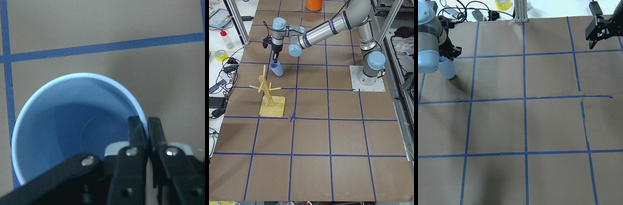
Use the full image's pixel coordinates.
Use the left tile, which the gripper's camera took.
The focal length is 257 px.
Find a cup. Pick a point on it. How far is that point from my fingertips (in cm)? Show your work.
Where the fingertips would meet: pixel (145, 134), depth ≈ 15.9 cm
Cup: pixel (75, 127), depth ≈ 22.5 cm
Forward = object depth − fingertip depth = 22.5 − 15.9 = 6.6 cm
Right of the fingertips ≈ -5.6 cm
Down from the fingertips ≈ 1.0 cm
Distance = √(forward² + right² + down²) = √(6.6² + (-5.6)² + 1.0²) = 8.7 cm
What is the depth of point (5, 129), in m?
0.29
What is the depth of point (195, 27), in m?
0.27
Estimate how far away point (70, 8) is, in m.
0.28
